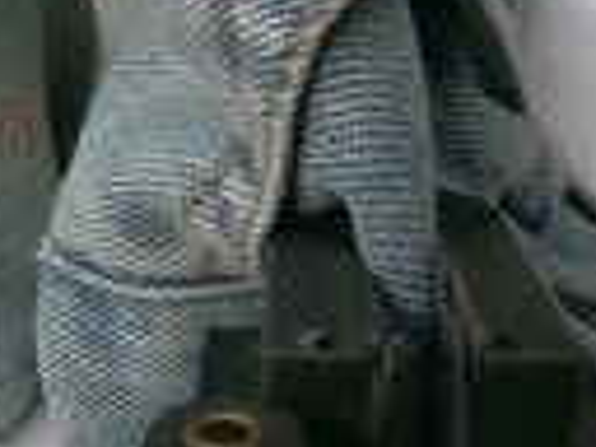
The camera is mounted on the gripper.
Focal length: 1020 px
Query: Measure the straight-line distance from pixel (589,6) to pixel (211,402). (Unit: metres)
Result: 0.199 metres.
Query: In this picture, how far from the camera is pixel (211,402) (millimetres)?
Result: 74 millimetres.
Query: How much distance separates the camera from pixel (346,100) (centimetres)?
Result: 9.2 centimetres.
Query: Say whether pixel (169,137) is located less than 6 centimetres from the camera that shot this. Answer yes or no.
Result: No.
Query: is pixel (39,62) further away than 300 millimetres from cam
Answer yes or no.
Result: No.
